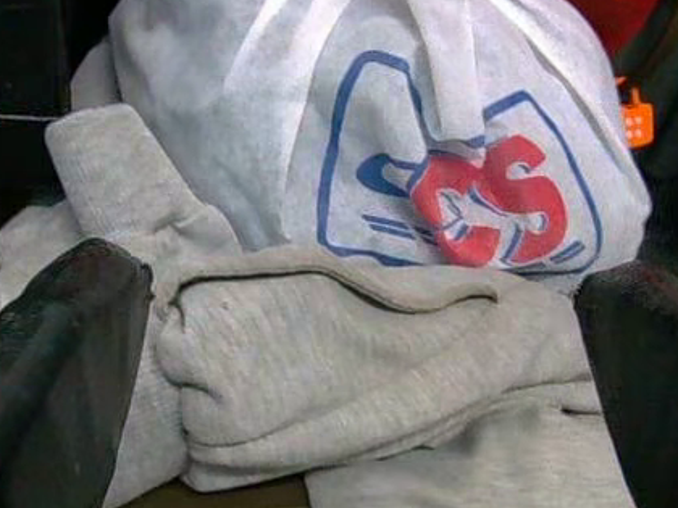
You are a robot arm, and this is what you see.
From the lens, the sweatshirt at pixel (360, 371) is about 8.6 in away.
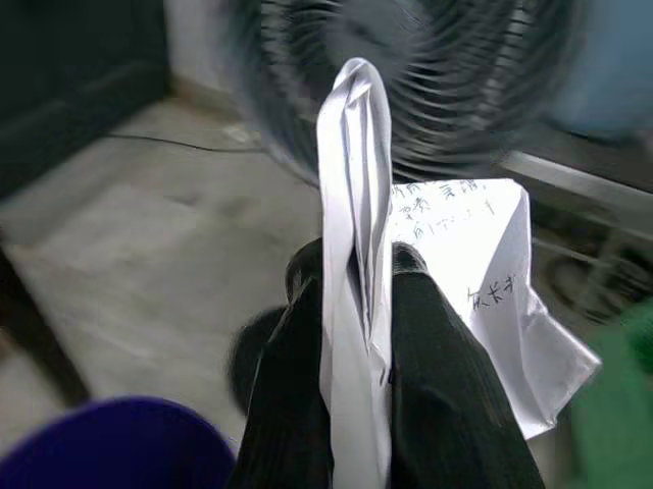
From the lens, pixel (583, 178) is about 31.6 in away.
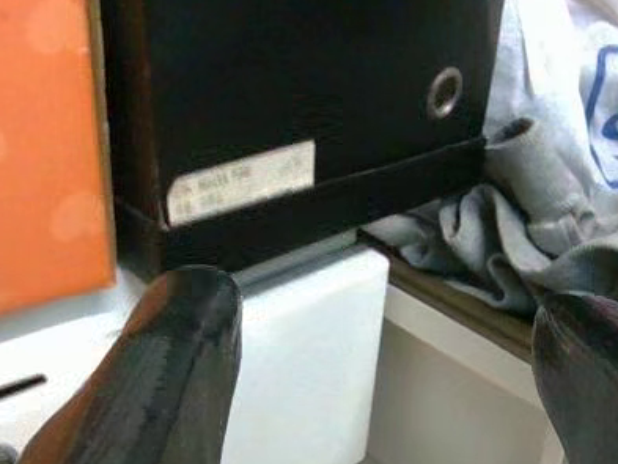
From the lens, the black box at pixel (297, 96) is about 10.4 in away.
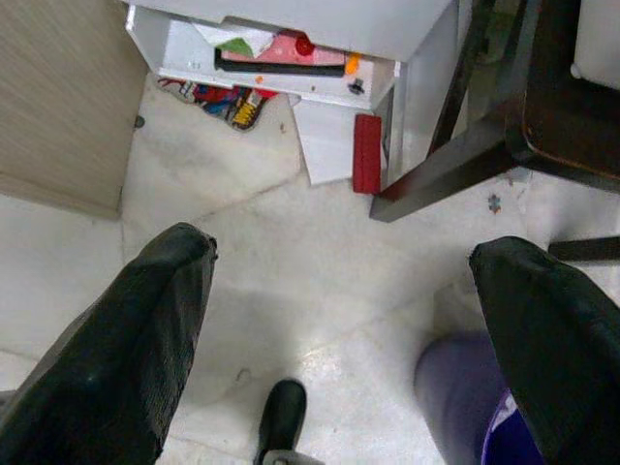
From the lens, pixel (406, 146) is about 26.9 in away.
